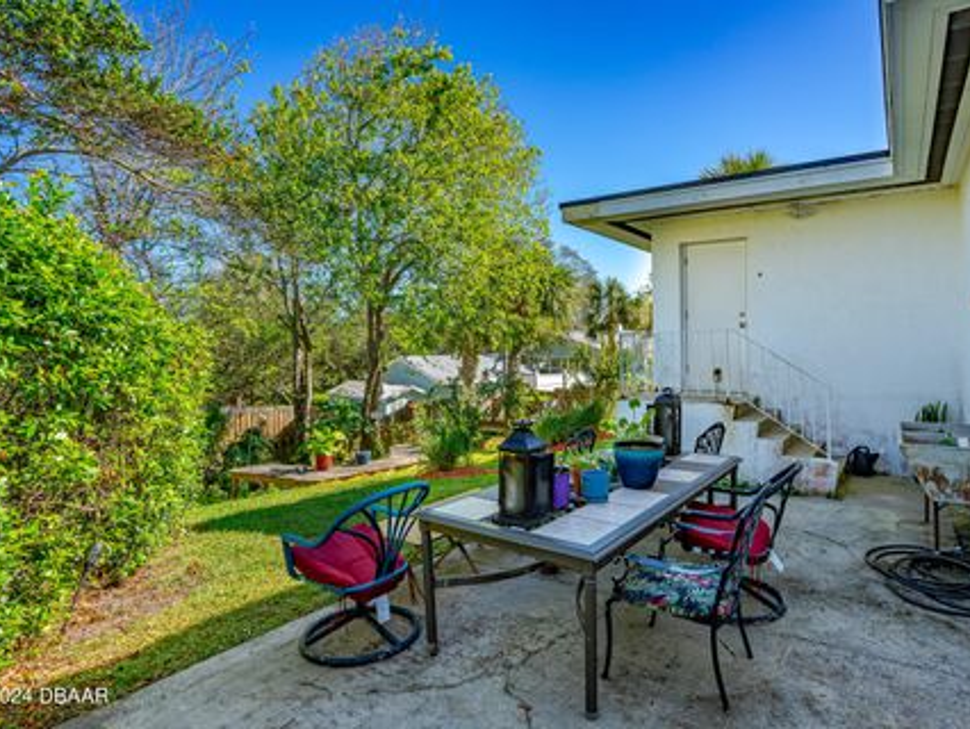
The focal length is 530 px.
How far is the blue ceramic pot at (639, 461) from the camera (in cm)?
282.6
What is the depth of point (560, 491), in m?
2.57
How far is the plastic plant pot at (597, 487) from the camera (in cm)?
266.8
